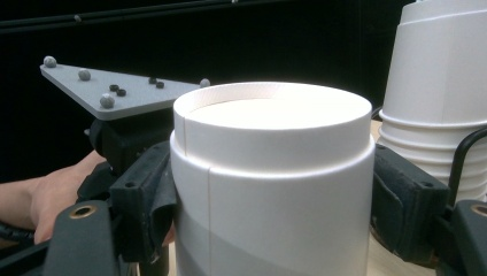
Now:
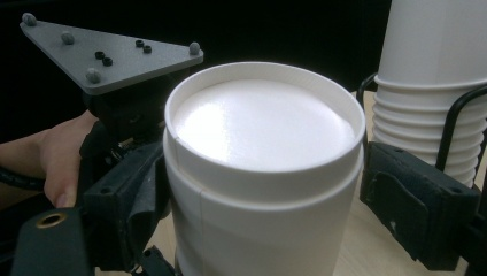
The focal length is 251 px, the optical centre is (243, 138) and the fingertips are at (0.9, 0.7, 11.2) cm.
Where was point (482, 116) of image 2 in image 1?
out of view
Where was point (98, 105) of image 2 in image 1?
[106, 135]
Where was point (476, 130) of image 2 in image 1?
[484, 169]
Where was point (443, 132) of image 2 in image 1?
[452, 170]
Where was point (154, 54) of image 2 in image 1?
[166, 89]
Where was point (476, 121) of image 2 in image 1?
[483, 160]
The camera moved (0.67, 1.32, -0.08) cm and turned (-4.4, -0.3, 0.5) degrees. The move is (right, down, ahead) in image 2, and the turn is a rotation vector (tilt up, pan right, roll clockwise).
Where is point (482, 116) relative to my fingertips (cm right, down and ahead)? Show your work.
In image 1: out of view, so can't triangulate
Depth by eye ≈ 18.9 cm
Right of the camera ≈ 18.2 cm
Down from the camera ≈ -1.6 cm
Offset = (right, down, depth) − fingertips = (18.2, -1.6, 18.9) − (0.9, 0.7, 11.2) = (17.3, -2.3, 7.7) cm
Between the fingers? no
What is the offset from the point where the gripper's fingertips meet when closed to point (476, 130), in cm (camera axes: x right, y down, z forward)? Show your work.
In image 1: (484, 169)
Lens distortion: small
With the camera's turn undone = (484, 169) rotated by (4.4, 0.3, -0.5) degrees = (485, 148)
Parallax in y = 148 − 130 = 18 px
Pixels from centre = 148 − 138 = 10 px
Depth = (focal length × move down − pixels from centre × move ahead) ÷ parallax = (251 × 1.32 − 10 × (-0.08)) ÷ 18 = (331.32 − (-0.8)) ÷ 18 = 332.12 ÷ 18 = 18.5 cm
Right of the camera ≈ 17.4 cm
Down from the camera ≈ -0.6 cm
Offset = (right, down, depth) − fingertips = (17.4, -0.6, 18.5) − (0.9, 0.7, 11.2) = (16.5, -1.3, 7.3) cm
Between the fingers? no
